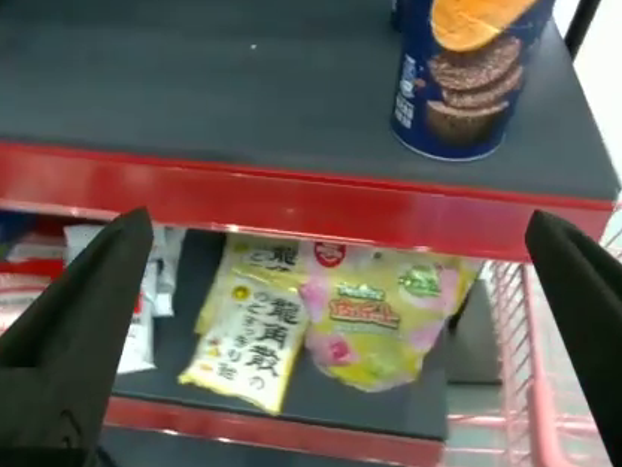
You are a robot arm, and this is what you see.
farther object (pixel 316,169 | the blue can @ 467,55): Pixel 316,169.
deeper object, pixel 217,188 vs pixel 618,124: Pixel 618,124.
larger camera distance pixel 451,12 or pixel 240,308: Pixel 240,308.
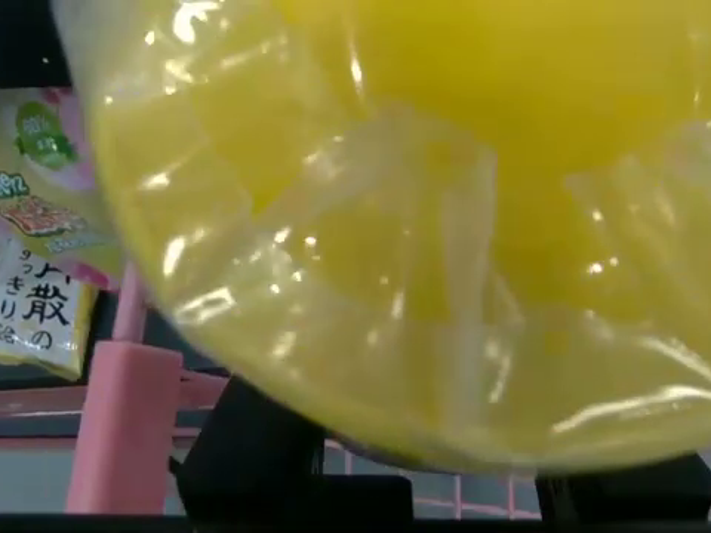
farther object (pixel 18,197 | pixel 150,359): Pixel 18,197.
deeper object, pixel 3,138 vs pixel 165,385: Pixel 3,138.
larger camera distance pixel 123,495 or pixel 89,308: Pixel 89,308.
